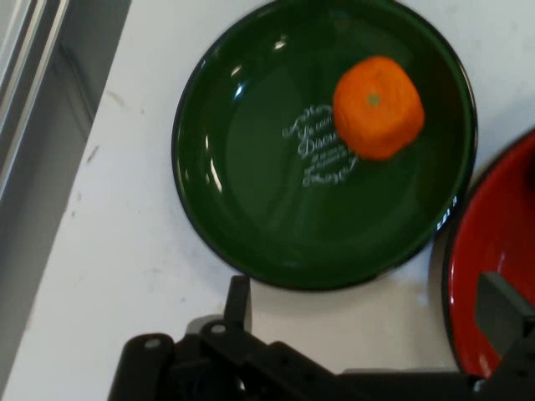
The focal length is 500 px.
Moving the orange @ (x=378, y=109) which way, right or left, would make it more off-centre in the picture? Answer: Right.
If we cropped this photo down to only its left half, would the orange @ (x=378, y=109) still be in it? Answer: No.
